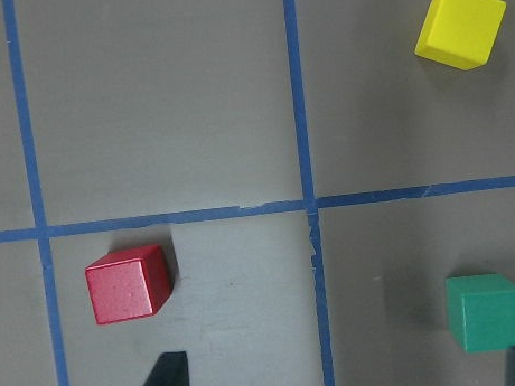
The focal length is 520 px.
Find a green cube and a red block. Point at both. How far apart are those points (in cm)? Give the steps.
Green cube: at (485, 312), depth ≈ 41.4 cm
Red block: at (129, 281), depth ≈ 40.9 cm
Offset across the image ≈ 28.3 cm
Depth offset = 41.4 - 40.9 = 0.5 cm
Distance = sqrt(offset across the image^2 + depth offset^2) = sqrt(28.3^2 + 0.5^2) = 28.3 cm
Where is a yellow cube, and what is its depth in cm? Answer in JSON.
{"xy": [458, 35], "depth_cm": 39.7}
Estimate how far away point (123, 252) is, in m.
0.44
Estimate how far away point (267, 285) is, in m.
0.46
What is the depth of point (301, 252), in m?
0.46
